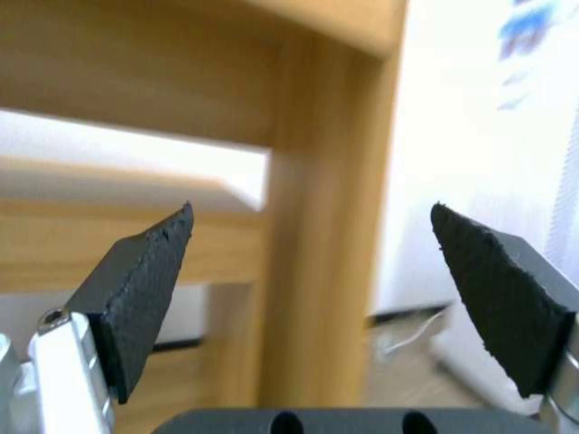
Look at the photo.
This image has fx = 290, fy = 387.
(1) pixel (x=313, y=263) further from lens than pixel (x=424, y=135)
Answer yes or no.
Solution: no
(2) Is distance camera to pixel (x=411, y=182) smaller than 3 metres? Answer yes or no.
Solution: yes
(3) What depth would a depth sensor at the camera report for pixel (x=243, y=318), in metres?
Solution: 0.59 metres
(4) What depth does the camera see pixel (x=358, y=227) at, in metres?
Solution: 0.46 metres
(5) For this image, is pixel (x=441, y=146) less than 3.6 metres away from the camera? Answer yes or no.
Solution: yes
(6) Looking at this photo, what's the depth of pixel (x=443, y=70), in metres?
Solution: 1.42 metres
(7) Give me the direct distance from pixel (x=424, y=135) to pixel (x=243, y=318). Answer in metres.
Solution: 1.21 metres
